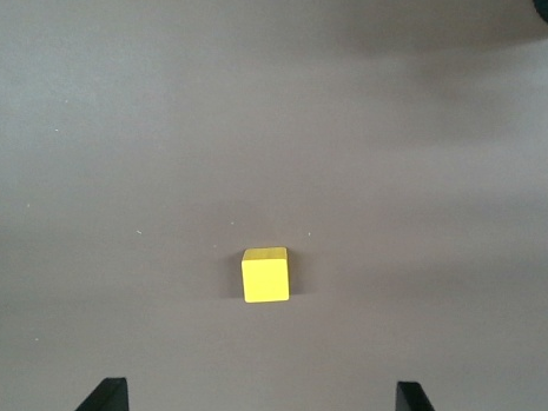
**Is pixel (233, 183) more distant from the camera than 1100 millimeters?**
No.

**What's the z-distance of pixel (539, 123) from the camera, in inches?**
Close to 20.1 inches.

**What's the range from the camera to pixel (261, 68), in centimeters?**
Depth: 51.2 centimeters.

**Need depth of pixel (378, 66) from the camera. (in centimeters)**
It's 50.7 centimeters away.

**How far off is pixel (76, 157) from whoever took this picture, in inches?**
The depth is 21.0 inches.

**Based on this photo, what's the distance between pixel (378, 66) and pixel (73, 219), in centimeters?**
That's roughly 39.3 centimeters.

